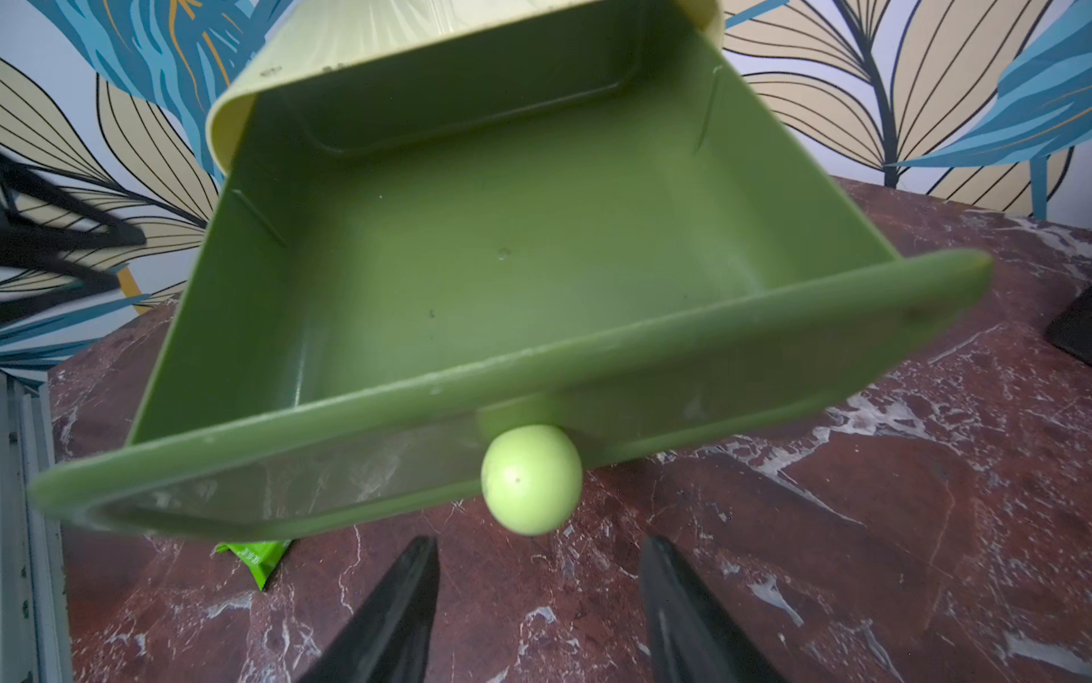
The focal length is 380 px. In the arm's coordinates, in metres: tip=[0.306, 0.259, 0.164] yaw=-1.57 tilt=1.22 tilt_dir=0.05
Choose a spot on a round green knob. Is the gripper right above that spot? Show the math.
Round green knob: pixel (547, 473)
Spot straight below the gripper: (539, 555)
Offset right in the picture ≈ 0.005 m
Offset up in the picture ≈ 0.008 m
Picture right, in the arm's axes = (cos(yaw), sin(yaw)) = (cos(-1.57), sin(-1.57)) = (0.001, -1.000)
Picture up, in the arm's axes = (-sin(yaw), cos(yaw)) = (1.000, 0.001)
Move = offset right × picture right + offset up × picture up = 0.005 × (0.001, -1.000) + 0.008 × (1.000, 0.001) = (0.008, -0.005) m
New position = tip + move = (0.306, 0.259) + (0.008, -0.005) = (0.314, 0.254) m
Length of the move = √(0.008² + (-0.005)²) = 0.009 m
Lined up (within 0.02 m)? 0.009 < 0.02, so yes
